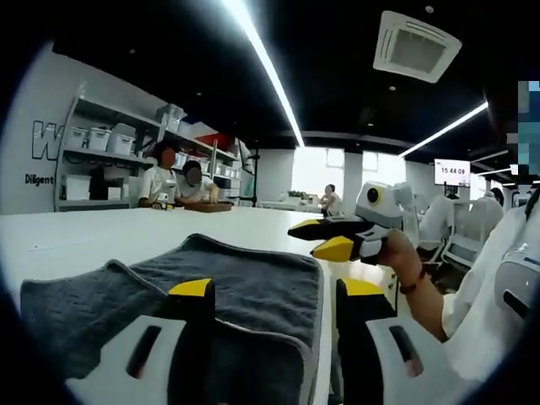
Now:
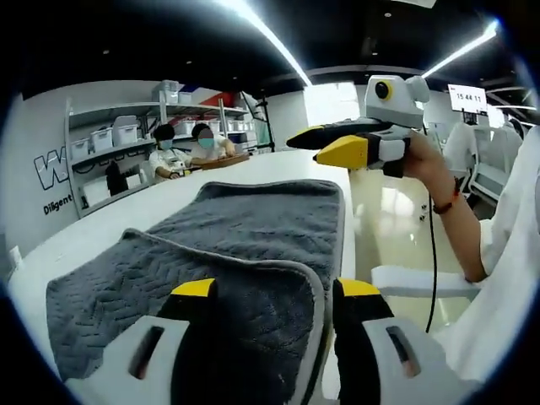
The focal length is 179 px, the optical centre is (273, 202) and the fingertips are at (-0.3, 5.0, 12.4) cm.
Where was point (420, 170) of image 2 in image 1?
[392, 260]
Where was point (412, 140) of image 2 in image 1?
[389, 238]
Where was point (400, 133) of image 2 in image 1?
[380, 234]
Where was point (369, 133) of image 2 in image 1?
[355, 234]
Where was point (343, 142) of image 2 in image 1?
[334, 243]
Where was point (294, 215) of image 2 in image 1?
[279, 288]
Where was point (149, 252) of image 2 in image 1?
[139, 296]
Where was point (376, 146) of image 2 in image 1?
[359, 245]
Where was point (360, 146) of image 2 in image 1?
[347, 247]
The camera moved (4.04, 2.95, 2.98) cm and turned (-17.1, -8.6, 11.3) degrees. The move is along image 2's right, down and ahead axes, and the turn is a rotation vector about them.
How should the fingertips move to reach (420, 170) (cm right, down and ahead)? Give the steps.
Match in image 1: (392, 260)
Lens distortion: too large to triangulate
Estimated depth ≈ 17.8 cm
Right of the camera ≈ 19.9 cm
Down from the camera ≈ -4.3 cm
From the fingertips = (right, down, depth) - fingertips = (19.9, -4.3, 17.8) - (-0.3, 5.0, 12.4) = (20.2, -9.3, 5.4) cm
Between the fingers? no
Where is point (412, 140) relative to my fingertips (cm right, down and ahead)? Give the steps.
Match in image 1: (389, 238)
Lens distortion: too large to triangulate
Estimated depth ≈ 16.0 cm
Right of the camera ≈ 17.0 cm
Down from the camera ≈ -7.6 cm
From the fingertips = (right, down, depth) - fingertips = (17.0, -7.6, 16.0) - (-0.3, 5.0, 12.4) = (17.3, -12.6, 3.6) cm
Between the fingers? no
